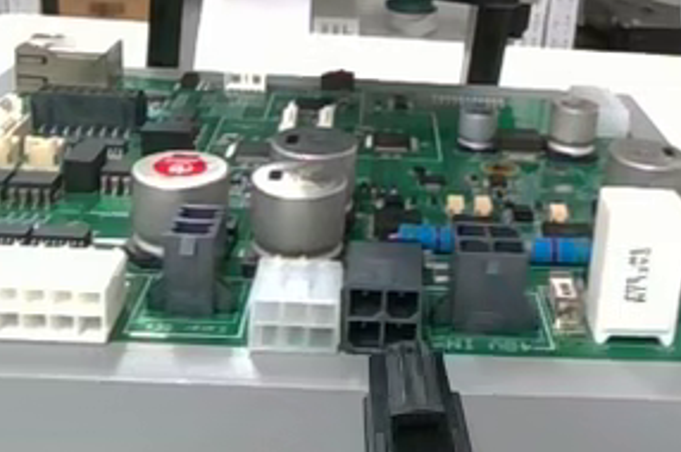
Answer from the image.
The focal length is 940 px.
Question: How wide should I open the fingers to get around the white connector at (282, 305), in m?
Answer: 0.015 m

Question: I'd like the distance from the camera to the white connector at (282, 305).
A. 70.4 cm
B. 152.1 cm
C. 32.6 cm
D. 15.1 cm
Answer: D

